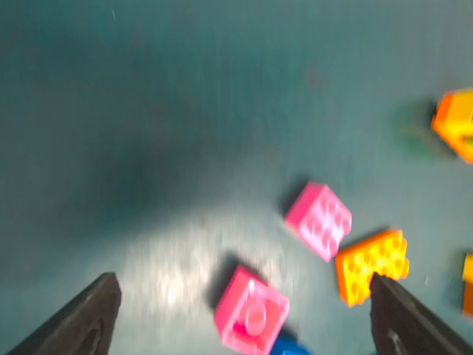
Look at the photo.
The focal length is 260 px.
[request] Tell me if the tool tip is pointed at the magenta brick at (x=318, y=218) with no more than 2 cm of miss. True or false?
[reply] false
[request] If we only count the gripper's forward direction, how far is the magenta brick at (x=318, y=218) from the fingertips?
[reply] I'd say 6.6 cm.
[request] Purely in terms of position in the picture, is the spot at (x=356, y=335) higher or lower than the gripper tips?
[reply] In the picture, the spot at (x=356, y=335) appears lower than the gripper tips.
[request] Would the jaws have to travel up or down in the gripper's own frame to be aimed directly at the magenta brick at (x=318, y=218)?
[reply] Shift down.
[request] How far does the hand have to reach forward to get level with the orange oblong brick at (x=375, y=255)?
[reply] Something like 7.6 cm.
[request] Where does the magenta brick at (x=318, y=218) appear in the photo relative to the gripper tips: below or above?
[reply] In the photo, the magenta brick at (x=318, y=218) is above the gripper tips.
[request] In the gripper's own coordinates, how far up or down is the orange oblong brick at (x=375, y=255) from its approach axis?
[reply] Move the gripper 6.9 cm down.
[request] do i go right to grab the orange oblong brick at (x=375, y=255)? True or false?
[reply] true
